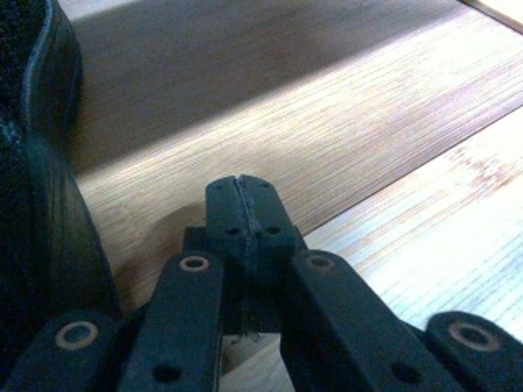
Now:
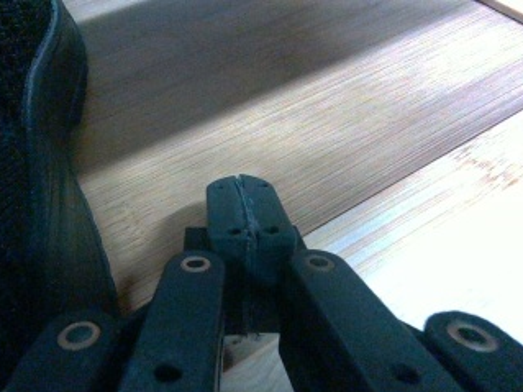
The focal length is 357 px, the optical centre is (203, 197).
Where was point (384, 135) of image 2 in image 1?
[380, 135]
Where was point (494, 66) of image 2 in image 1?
[485, 68]
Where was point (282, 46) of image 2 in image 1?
[279, 46]
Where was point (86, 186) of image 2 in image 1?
[84, 186]
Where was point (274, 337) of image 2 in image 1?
[275, 337]
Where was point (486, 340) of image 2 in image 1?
[488, 340]
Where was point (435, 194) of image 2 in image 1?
[431, 194]
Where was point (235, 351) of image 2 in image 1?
[236, 352]
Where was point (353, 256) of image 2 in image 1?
[352, 256]
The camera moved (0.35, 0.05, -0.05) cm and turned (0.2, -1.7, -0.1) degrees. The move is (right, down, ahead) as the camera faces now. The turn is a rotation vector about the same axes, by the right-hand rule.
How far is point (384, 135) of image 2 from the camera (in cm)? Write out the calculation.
In image 1: (380, 135)
Lens distortion: small
With the camera's turn undone = (380, 135) rotated by (-0.2, 1.7, 0.1) degrees = (393, 136)
Parallax in x = 393 - 384 = 9 px, too small to triangulate
Depth by eye ≈ 13.4 cm
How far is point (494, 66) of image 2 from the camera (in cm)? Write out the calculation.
In image 1: (485, 68)
Lens distortion: small
With the camera's turn undone = (485, 68) rotated by (-0.2, 1.7, 0.1) degrees = (502, 67)
Parallax in x = 502 - 494 = 8 px, too small to triangulate
Depth by eye ≈ 15.2 cm
